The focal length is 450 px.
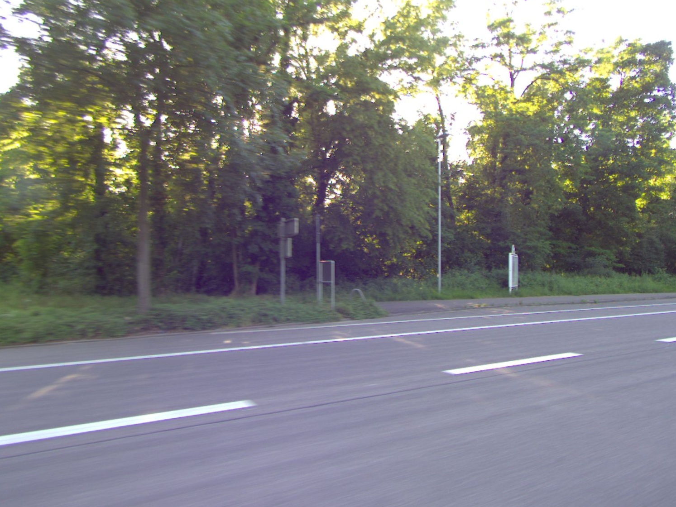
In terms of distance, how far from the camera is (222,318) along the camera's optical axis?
12.1 m

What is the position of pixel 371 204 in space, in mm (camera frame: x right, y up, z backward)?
(1670, 2352, -22428)

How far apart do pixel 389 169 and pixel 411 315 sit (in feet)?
24.8

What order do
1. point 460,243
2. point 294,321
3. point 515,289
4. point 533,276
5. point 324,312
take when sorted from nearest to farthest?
point 294,321, point 324,312, point 515,289, point 533,276, point 460,243

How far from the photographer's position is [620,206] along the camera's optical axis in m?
36.8

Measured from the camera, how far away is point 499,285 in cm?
2775

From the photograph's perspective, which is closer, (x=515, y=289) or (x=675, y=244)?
(x=515, y=289)

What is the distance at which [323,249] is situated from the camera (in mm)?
28324

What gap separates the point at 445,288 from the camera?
24887mm

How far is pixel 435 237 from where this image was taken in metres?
27.1

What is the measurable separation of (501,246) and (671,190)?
24907 mm

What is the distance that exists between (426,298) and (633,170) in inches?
956

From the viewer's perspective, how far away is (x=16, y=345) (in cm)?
879

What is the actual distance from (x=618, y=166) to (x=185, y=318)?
118ft

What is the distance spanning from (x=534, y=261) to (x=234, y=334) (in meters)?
30.9

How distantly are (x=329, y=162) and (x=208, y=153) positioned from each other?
34.5 ft

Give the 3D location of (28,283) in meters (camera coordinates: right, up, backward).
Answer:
(-12.11, -1.13, -17.00)

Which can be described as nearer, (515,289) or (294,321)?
(294,321)

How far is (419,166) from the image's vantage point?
24025 mm

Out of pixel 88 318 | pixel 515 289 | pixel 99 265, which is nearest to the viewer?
pixel 88 318

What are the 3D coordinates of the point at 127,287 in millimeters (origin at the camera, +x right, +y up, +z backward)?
(-9460, -1455, -19684)

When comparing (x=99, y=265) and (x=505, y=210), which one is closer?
(x=99, y=265)

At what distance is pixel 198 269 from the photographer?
77.9ft
